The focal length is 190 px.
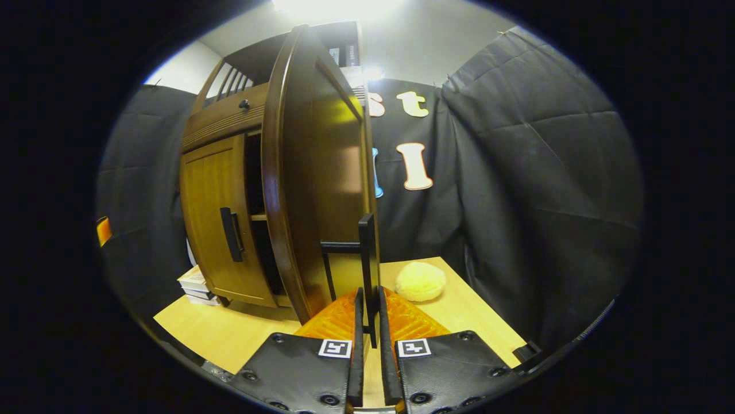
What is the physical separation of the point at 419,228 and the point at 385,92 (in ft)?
3.749

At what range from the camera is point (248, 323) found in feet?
1.348

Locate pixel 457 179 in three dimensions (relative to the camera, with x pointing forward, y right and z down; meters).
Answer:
(1.059, 0.567, -0.226)

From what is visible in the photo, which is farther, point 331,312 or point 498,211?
point 498,211

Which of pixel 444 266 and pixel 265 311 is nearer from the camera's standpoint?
pixel 265 311

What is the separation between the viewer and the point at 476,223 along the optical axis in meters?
0.895

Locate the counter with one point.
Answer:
(229,330)

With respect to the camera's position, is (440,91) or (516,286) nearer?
(516,286)

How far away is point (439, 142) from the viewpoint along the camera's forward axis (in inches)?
44.72

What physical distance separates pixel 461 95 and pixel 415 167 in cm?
65.7

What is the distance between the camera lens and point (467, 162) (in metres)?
0.952

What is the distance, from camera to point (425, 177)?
111.7 cm

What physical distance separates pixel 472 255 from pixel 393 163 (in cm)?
79.3

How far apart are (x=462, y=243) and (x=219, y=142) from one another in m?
1.291

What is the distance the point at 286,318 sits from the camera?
18.96 inches

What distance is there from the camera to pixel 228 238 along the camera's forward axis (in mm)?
345

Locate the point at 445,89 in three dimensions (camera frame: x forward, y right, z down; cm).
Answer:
(103.9, 59.1, -105.7)

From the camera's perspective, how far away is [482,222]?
85.8 centimetres
